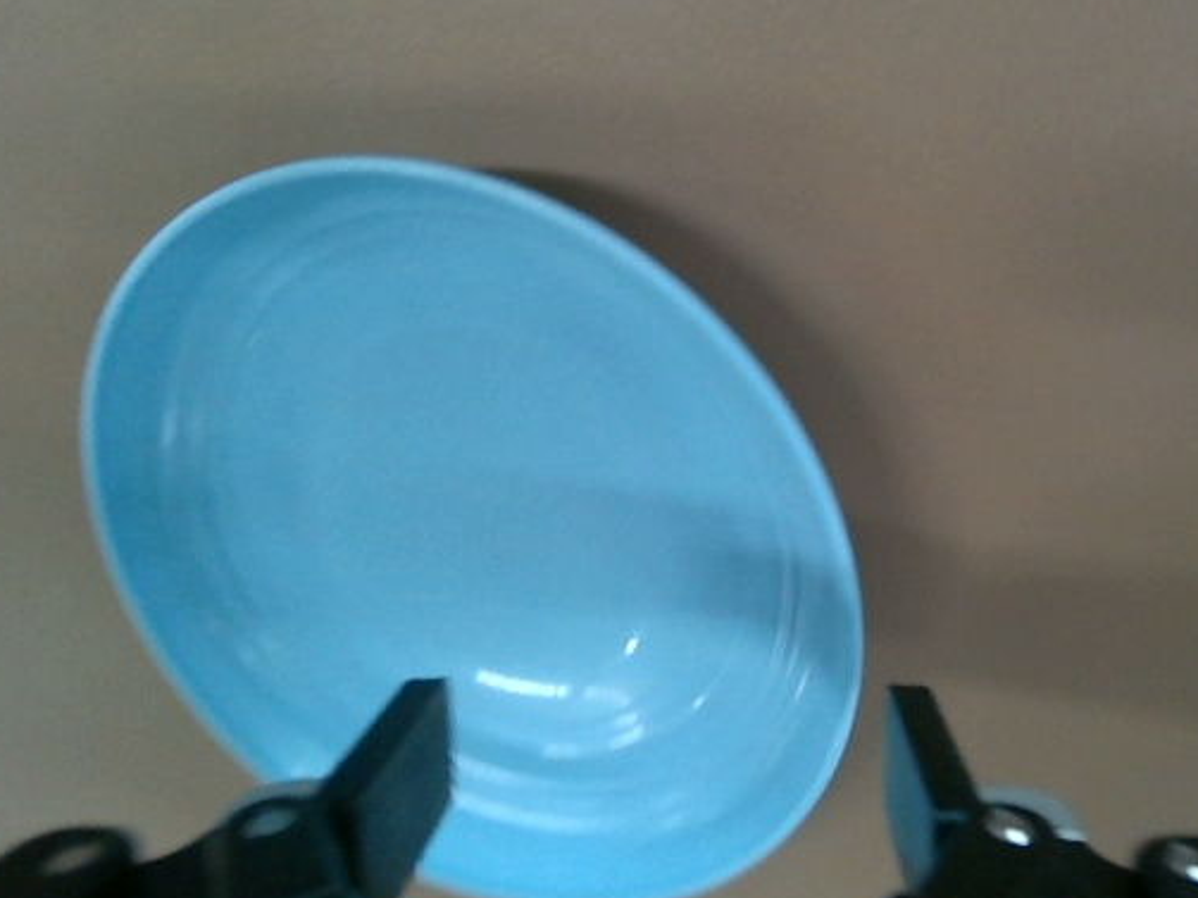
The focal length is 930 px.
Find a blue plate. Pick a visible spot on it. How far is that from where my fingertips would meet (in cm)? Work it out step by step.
Where the fingertips would meet: at (674, 720), depth ≈ 16.4 cm
Blue plate: at (444, 501), depth ≈ 22.7 cm
Forward = object depth − fingertip depth = 22.7 − 16.4 = 6.3 cm
Right of the fingertips ≈ -6.1 cm
Down from the fingertips ≈ -3.1 cm
Total distance = √(forward² + right² + down²) = √(6.3² + (-6.1)² + (-3.1)²) = 9.3 cm
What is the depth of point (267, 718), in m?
0.261
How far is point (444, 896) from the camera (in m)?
0.293
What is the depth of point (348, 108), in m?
0.203
